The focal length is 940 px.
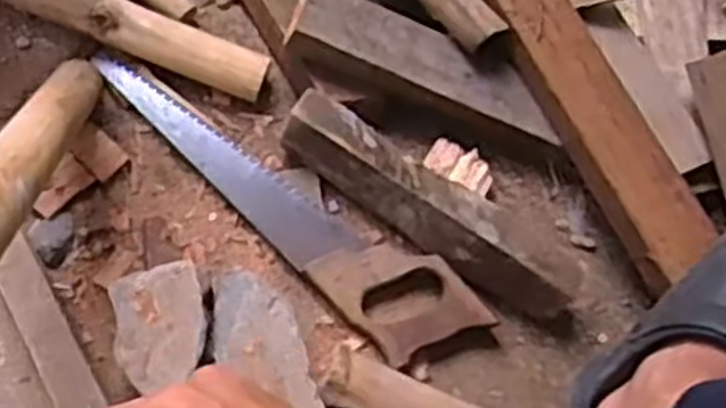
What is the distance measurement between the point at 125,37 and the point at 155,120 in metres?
0.083

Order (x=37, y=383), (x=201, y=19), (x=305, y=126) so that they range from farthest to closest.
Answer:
(x=201, y=19)
(x=305, y=126)
(x=37, y=383)

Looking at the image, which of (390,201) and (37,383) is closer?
(37,383)

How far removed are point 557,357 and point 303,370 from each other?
0.239 metres

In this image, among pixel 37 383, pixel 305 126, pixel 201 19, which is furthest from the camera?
pixel 201 19

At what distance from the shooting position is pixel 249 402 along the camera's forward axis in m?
0.357

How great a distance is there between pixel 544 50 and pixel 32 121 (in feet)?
1.477

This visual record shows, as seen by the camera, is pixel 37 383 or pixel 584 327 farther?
pixel 584 327

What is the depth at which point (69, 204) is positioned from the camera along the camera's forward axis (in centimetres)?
84.4

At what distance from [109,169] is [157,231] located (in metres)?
0.076

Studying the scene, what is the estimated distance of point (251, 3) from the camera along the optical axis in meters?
0.892

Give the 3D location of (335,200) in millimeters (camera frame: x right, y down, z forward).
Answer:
(-26, -4, 866)

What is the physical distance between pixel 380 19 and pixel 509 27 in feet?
0.369

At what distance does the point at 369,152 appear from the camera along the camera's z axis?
82.0cm

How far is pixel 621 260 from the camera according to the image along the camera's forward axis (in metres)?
0.894

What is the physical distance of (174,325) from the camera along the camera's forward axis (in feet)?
2.452

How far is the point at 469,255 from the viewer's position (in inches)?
32.97

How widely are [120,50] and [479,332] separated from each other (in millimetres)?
405

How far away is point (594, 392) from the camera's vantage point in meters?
0.789

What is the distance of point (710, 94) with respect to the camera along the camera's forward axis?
0.875 meters

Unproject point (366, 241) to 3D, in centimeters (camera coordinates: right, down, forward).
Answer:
(0.0, 3.2, 85.7)

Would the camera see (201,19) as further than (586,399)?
Yes

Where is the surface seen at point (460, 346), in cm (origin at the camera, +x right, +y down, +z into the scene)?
(7.8, 11.9, 84.7)
